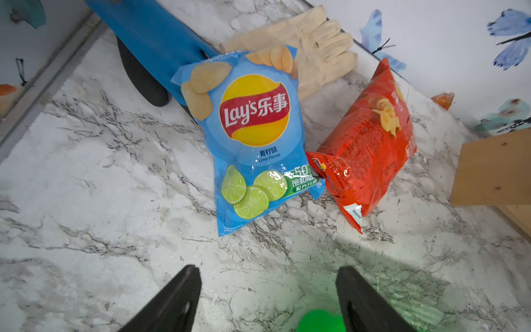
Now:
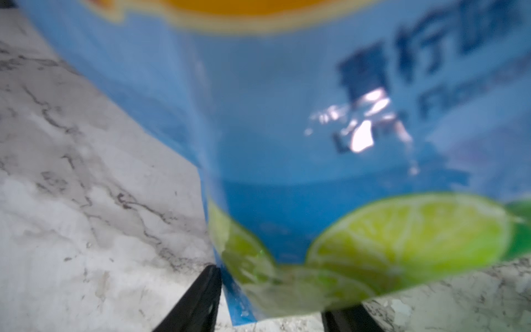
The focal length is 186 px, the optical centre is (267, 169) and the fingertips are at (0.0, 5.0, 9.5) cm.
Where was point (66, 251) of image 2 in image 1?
[152, 197]
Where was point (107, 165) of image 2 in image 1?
[179, 164]
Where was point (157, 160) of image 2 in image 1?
[199, 166]
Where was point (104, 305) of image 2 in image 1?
[162, 224]
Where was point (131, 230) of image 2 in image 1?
[183, 192]
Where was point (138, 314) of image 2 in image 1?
[177, 230]
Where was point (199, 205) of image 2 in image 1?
[213, 186]
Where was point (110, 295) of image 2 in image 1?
[166, 219]
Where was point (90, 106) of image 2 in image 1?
[179, 142]
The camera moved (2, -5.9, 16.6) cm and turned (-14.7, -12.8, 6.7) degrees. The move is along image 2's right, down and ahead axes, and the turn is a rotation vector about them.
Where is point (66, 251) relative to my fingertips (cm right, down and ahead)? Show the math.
In image 1: (152, 197)
Lens distortion: small
Without the rotation = (152, 197) rotated by (14.7, 12.8, -6.7) degrees = (205, 158)
Parallax in x = 205 - 66 = 139 px
Pixels from centre = 205 - 267 = -62 px
Depth = (focal length * move right - pixels from centre * move ahead) / parallax = (186 * 2 - (-62) * 16.6) / 139 = (372 - (-1029.2)) / 139 = 1401.2 / 139 = 10.1 cm
Right of the camera ~ -11.0 cm
Down from the camera ~ 4.2 cm
Offset = (right, down, depth) - fingertips = (-11.0, 4.2, 10.1) - (0.0, 5.0, 9.5) = (-11.0, -0.8, 0.6) cm
Between the fingers? no
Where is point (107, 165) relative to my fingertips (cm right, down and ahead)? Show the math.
In image 1: (179, 164)
Lens distortion: small
Without the rotation = (179, 164) rotated by (14.7, 12.8, -6.7) degrees = (221, 125)
Parallax in x = 221 - 107 = 114 px
Pixels from centre = 221 - 267 = -46 px
Depth = (focal length * move right - pixels from centre * move ahead) / parallax = (186 * 2 - (-46) * 16.6) / 114 = (372 - (-763.6)) / 114 = 1135.6 / 114 = 10.0 cm
Right of the camera = (x - centre x) * depth / focal length = (107 - 267) * 10.0 / 186 = -8.6 cm
Down from the camera = (y - centre y) * depth / focal length = (165 - 169) * 10.0 / 186 = -0.2 cm
Offset = (right, down, depth) - fingertips = (-8.6, -0.2, 10.0) - (0.0, 5.0, 9.5) = (-8.6, -5.2, 0.5) cm
Between the fingers? no
